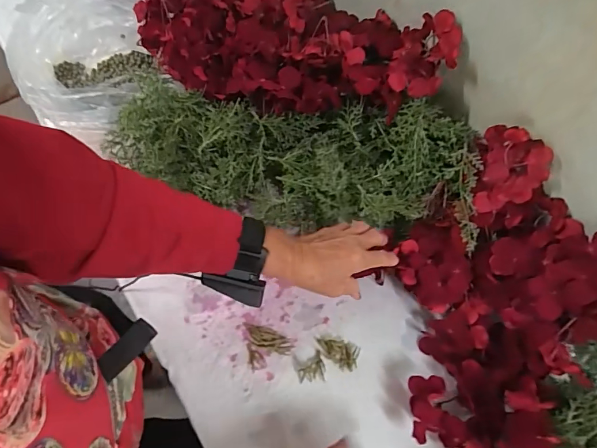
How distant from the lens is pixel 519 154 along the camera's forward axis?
1.574 feet

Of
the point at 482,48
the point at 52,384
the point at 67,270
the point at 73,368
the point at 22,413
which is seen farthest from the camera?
the point at 482,48

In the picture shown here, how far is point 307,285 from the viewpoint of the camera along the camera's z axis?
433mm

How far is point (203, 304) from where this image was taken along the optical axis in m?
0.566

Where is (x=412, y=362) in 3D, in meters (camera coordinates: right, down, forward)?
(0.155, 0.188, 0.544)

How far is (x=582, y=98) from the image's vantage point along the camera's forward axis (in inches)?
16.68

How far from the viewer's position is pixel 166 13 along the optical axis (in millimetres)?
623

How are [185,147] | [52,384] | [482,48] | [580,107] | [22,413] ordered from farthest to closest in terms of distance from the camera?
[185,147]
[482,48]
[580,107]
[52,384]
[22,413]

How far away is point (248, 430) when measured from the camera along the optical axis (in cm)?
51.2

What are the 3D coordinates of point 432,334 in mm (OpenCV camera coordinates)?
(179, 149, 538)

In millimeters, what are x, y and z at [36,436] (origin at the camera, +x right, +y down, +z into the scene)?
(-169, 137, 253)

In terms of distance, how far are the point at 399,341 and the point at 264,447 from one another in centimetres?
22.6

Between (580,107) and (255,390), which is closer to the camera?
(580,107)

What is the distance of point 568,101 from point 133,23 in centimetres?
65.8

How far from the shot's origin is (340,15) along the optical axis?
2.093 ft

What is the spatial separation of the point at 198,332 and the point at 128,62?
490 millimetres

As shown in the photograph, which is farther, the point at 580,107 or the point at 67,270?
the point at 580,107

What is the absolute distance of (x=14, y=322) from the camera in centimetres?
25.1

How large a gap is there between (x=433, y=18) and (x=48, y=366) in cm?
55.2

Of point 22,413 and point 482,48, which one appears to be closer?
point 22,413

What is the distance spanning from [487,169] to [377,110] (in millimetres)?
163

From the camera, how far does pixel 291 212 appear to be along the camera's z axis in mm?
555

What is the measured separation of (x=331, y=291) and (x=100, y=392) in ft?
0.803
